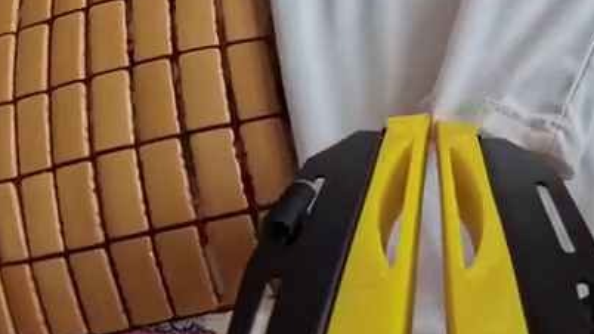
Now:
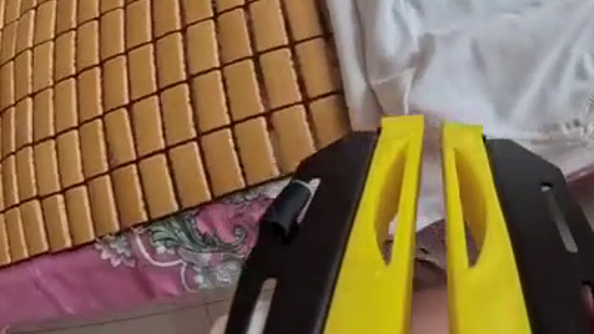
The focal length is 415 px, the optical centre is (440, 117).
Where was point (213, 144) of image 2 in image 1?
[127, 255]
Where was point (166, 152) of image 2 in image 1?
[65, 257]
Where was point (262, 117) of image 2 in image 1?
[193, 226]
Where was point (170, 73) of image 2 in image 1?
[68, 143]
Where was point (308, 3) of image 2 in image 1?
[257, 64]
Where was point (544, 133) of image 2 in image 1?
hidden
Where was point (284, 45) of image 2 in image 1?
[222, 123]
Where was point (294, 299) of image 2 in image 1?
on the gripper
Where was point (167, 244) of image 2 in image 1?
out of view
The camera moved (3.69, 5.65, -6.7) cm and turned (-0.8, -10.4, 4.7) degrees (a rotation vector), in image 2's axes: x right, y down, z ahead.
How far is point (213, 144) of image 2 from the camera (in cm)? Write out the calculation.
Same point in image 1: (127, 255)
Lens distortion: too large to triangulate
Depth ≈ 25.2 cm
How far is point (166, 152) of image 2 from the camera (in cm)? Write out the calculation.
Same point in image 1: (65, 257)
Lens distortion: too large to triangulate
Depth ≈ 24.9 cm
